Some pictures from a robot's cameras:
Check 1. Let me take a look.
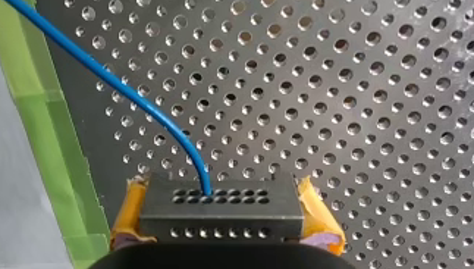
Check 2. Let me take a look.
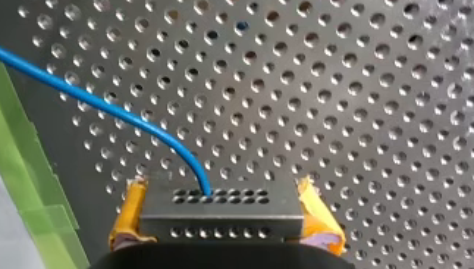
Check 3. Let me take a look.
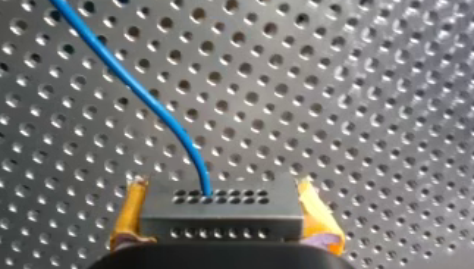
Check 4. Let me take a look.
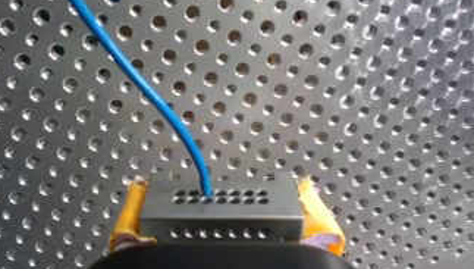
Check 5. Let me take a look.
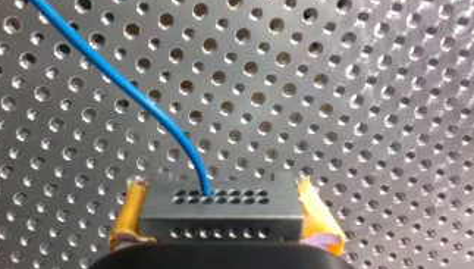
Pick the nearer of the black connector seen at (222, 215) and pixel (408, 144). black connector seen at (222, 215)
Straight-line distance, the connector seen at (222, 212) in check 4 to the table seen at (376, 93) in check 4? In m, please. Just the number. 0.216
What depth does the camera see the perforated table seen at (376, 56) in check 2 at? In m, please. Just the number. 0.288
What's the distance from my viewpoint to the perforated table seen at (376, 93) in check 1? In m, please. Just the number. 0.314
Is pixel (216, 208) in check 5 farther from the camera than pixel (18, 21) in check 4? Nope
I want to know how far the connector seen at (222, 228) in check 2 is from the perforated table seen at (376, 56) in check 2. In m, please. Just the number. 0.215
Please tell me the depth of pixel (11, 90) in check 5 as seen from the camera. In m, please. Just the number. 0.247
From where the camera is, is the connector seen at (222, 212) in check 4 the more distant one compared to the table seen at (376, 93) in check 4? Nope
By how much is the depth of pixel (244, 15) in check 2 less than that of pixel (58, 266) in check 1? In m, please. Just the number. 0.113
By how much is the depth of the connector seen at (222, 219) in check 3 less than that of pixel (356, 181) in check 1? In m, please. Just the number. 0.228
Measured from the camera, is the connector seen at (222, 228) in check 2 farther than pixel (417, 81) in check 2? Nope
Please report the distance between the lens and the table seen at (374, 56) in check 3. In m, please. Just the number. 0.291
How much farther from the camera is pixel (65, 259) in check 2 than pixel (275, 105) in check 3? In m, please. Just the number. 0.075
